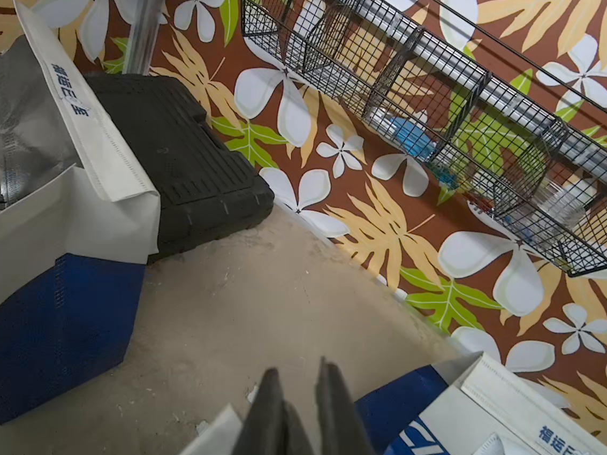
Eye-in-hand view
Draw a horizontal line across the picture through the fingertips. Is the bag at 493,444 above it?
No.
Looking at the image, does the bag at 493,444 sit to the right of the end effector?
Yes.
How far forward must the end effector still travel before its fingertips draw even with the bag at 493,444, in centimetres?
11.2
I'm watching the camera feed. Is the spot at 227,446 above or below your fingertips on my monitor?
Below.
